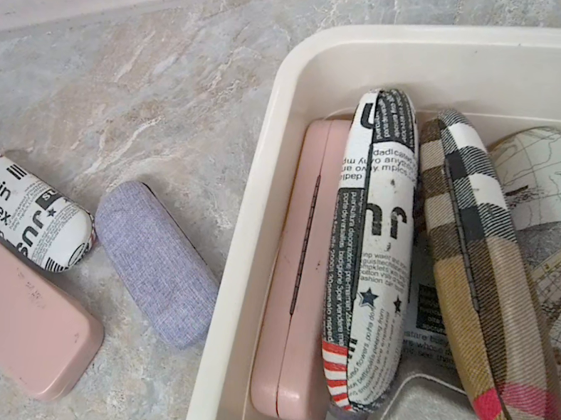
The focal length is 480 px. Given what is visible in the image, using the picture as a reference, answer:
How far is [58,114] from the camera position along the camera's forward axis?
53.5 cm

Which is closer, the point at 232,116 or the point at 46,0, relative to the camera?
the point at 232,116

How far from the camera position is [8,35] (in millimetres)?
607

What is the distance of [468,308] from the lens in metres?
0.210

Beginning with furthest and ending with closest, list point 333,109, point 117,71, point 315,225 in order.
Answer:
point 117,71 → point 333,109 → point 315,225

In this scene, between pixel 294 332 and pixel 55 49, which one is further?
pixel 55 49

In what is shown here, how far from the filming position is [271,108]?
263mm

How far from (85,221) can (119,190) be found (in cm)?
4.1

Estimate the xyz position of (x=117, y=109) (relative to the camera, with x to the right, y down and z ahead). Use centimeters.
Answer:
(-18.2, -10.4, 52.4)

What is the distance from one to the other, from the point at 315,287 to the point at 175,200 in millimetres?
252

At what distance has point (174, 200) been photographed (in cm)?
46.4

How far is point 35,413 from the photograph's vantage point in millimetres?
399

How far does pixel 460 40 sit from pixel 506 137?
73mm

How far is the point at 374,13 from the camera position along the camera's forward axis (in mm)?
520

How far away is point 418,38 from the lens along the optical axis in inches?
10.63

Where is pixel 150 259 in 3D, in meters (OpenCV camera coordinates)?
(-0.112, 0.039, 0.407)

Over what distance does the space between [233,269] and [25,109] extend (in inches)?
17.39

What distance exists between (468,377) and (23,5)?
62.4cm

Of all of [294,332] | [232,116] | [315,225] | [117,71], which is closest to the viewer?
[294,332]

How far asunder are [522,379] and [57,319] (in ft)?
1.143

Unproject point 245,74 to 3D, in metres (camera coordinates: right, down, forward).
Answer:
(-0.040, -0.137, 0.515)

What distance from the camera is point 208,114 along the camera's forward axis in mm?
500

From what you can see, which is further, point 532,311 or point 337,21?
point 337,21
